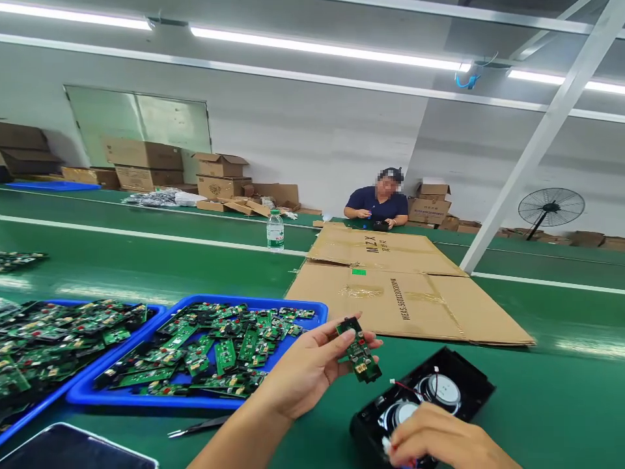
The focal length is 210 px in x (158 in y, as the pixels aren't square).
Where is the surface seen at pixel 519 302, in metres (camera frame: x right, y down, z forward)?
(0.729, 0.323, 0.593)

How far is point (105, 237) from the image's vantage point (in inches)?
40.57

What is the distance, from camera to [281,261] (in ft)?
3.09

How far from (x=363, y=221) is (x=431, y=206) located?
2343 millimetres

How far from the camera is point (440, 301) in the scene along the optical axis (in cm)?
57.3

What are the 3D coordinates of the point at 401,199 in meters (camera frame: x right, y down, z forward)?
(0.740, -0.387, 1.614)

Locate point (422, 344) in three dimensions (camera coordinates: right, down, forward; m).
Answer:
(0.220, 0.295, 0.379)

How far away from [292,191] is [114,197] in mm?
2227

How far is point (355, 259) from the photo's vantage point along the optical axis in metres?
0.82

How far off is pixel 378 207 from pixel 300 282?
113.6cm

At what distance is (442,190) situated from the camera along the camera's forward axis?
9.865 ft

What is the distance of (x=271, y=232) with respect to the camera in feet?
2.87

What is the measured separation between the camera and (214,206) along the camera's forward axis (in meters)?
1.55

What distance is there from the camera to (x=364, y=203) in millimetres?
1550

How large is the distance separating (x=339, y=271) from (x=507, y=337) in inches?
20.49

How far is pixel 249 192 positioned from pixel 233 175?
1.333 ft

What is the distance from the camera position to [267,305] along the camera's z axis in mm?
555
